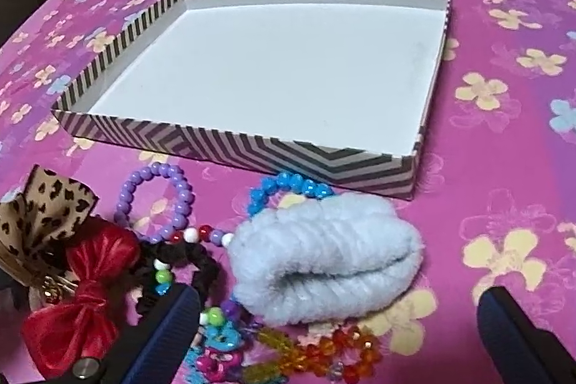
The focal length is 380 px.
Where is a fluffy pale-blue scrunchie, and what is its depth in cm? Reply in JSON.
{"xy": [328, 250], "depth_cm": 14.8}
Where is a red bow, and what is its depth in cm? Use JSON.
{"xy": [85, 306], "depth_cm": 17.1}
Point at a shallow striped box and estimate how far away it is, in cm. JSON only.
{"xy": [241, 144], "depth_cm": 21.7}
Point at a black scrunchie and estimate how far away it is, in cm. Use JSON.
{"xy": [181, 256], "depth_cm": 19.9}
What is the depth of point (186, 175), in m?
0.25
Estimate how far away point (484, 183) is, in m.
0.21
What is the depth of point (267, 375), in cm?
15.1
